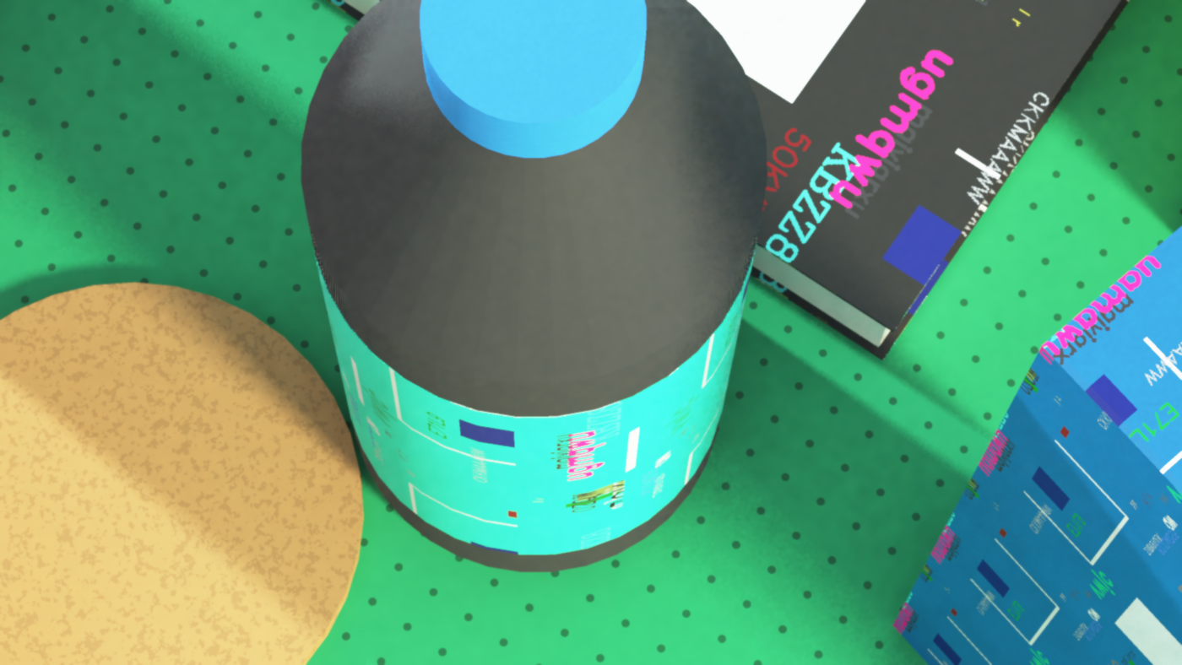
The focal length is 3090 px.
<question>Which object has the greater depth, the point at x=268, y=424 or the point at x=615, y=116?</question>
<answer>The point at x=268, y=424.</answer>
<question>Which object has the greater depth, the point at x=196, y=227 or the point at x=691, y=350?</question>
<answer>The point at x=196, y=227.</answer>
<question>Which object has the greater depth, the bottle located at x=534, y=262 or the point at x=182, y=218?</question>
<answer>The point at x=182, y=218.</answer>
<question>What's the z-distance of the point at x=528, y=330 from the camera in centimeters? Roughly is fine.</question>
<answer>44 cm.</answer>
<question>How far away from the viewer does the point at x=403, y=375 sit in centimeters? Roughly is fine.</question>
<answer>47 cm.</answer>
